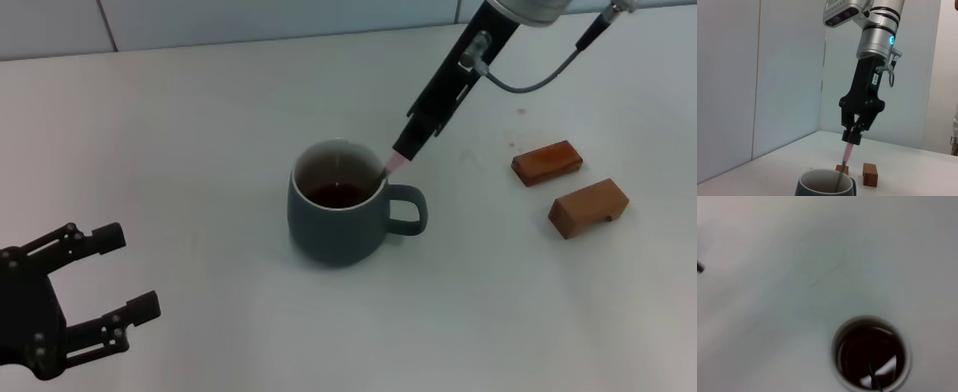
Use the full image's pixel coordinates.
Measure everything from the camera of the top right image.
Taking depth into account, the point at (881, 92) and the point at (945, 81) are 178 cm apart.
The distance from the camera to the point at (905, 21) is 88 cm.
In the real scene, the point at (706, 37) and the point at (905, 21) are separated by 67 cm, point to point.
The range from the camera to the point at (881, 92) is 93 cm.
The actual distance between the point at (832, 148) and the point at (776, 17) is close to 42 cm.
The camera sees the point at (945, 81) at a depth of 242 cm.
From the viewpoint of this photo, the point at (707, 7) is 47 cm away.
